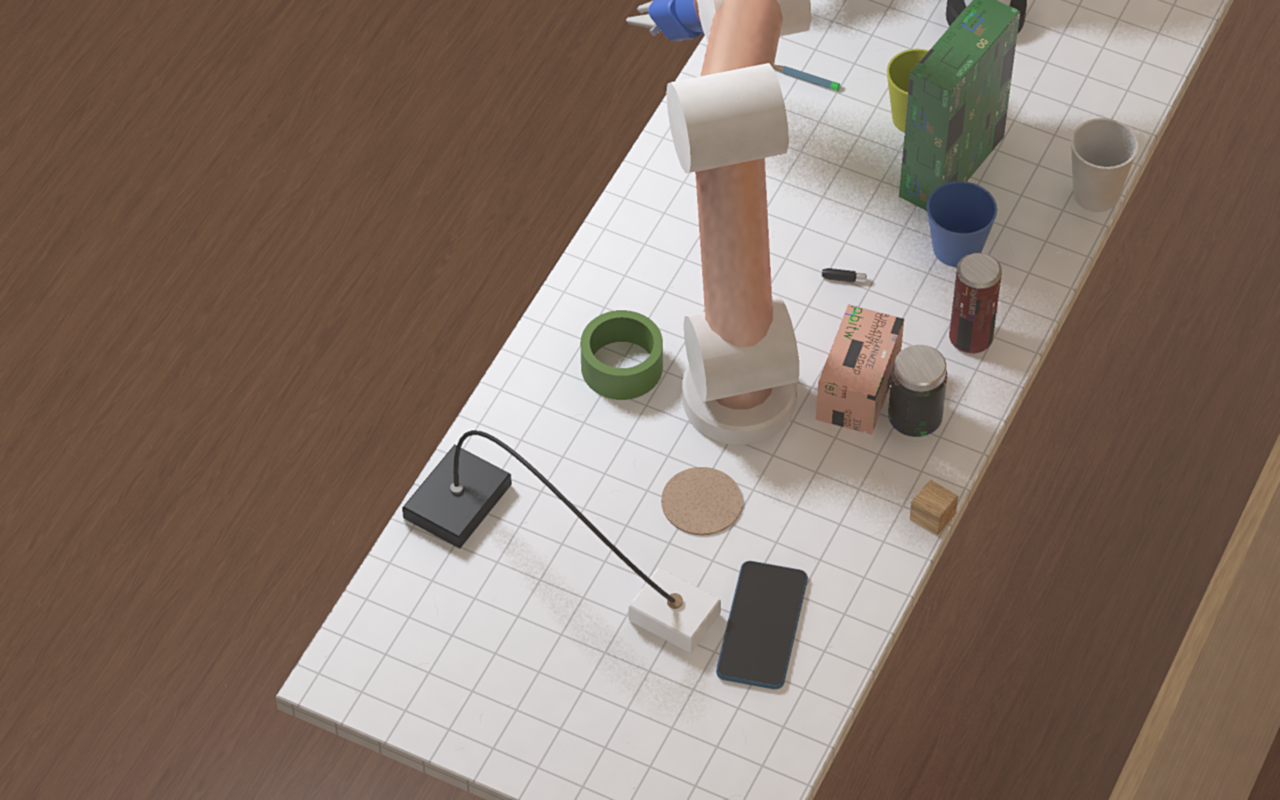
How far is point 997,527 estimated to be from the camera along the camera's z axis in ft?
16.436

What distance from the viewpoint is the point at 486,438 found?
3.777 m

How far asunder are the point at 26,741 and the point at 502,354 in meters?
1.184

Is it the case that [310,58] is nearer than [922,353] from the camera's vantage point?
No

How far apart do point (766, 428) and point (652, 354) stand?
0.163 metres

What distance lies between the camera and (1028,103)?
4252 millimetres

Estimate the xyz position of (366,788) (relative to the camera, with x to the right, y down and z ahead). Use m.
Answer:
(-0.386, 0.548, 4.746)

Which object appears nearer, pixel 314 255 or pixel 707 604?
pixel 707 604

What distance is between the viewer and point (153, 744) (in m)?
4.790

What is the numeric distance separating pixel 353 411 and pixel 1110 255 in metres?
1.221

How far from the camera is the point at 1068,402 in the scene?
5.148 meters

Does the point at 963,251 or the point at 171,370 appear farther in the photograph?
the point at 171,370

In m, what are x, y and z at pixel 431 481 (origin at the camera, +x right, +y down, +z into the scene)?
(-0.240, 0.094, 3.874)

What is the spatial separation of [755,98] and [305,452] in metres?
1.633

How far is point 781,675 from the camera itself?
3737 mm

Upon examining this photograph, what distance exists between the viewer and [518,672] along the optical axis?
3750mm

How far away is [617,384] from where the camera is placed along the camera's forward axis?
12.962ft
